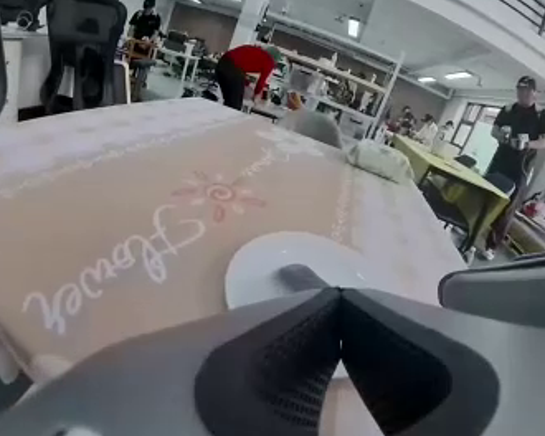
**the depth at the spot at (512, 332) in metres?**
0.05

**the spot at (402, 93) or the spot at (478, 142) nearer to camera**
spot at (478, 142)

**What's the camera's distance to the spot at (410, 90) in metres?**
3.74

**Under 0.5 m from the camera, the spot at (298, 261)? Reply YES or NO.**
YES

**Along the viewing direction, how far away is the spot at (232, 23) in metres?**
3.99

**Judging from the image, how far is the spot at (402, 93) from the spot at (124, 114) in metres?**
4.81

